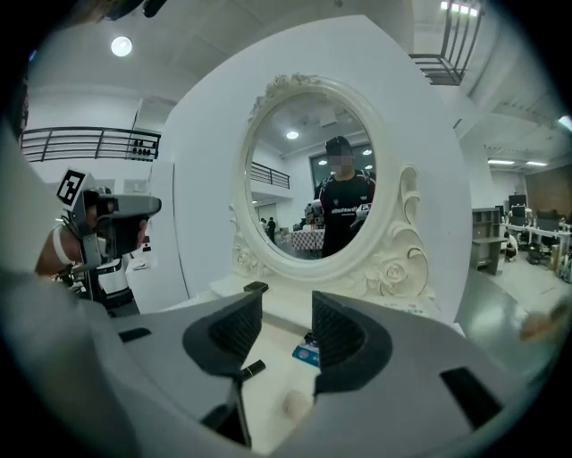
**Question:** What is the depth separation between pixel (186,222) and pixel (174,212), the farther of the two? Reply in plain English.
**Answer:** Pixel (174,212) is 22.3 cm farther back.

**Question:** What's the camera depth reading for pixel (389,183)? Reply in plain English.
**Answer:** About 24.1 cm from the camera.

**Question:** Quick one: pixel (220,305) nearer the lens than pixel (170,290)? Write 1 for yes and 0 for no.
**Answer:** 1

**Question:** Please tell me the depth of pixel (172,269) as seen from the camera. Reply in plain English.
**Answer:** I'd say 121.2 cm.

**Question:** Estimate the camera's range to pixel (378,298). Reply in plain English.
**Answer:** The camera is 23.9 cm from pixel (378,298).

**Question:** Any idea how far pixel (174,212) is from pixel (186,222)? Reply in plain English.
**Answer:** That's roughly 44.2 cm.

